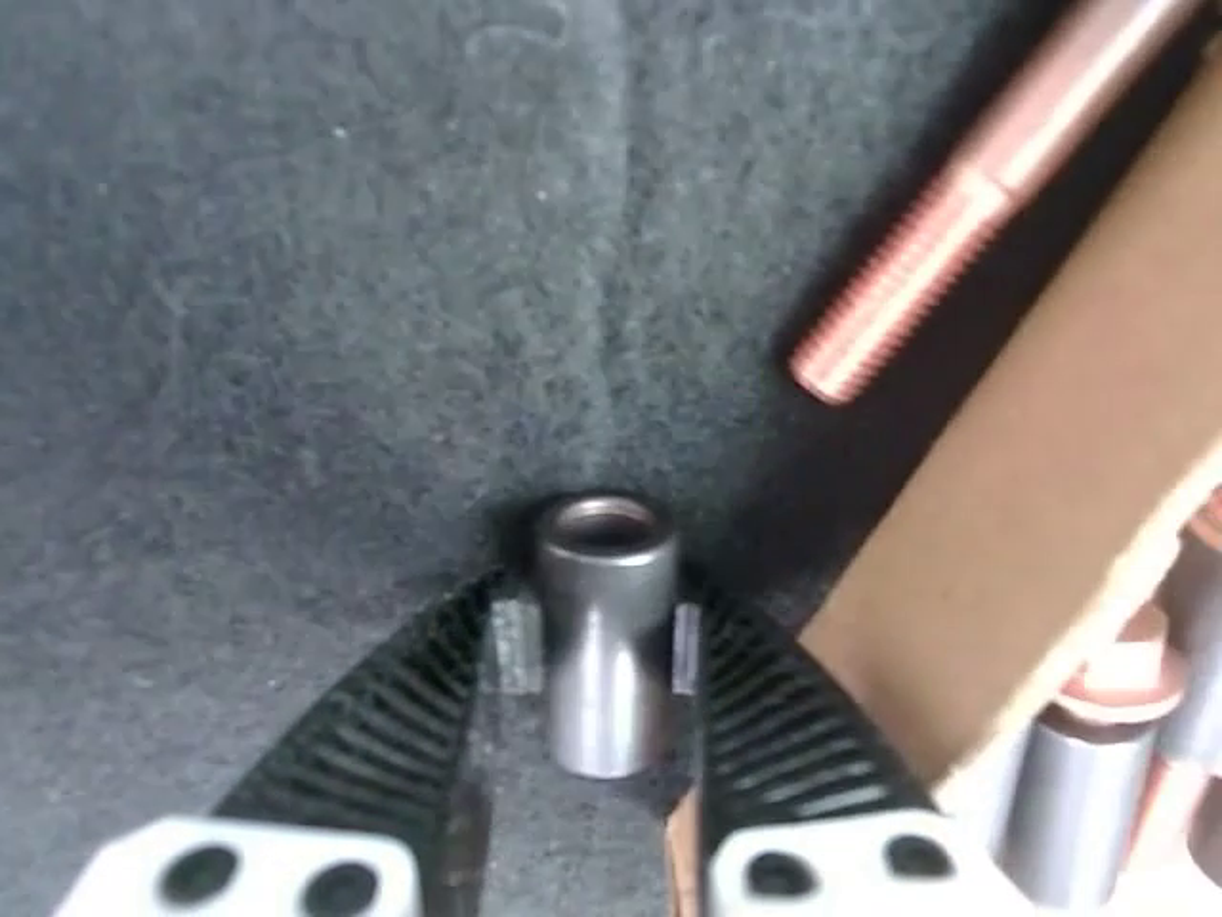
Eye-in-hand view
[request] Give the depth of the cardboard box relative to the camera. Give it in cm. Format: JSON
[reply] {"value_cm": 12}
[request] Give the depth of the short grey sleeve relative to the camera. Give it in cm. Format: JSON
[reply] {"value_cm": 12}
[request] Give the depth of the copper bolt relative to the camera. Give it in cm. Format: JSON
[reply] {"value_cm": 12}
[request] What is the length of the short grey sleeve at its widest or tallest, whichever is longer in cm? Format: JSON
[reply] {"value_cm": 4}
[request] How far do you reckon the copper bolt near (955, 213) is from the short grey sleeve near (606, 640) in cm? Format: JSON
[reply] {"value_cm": 8}
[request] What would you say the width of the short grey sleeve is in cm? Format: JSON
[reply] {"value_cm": 2}
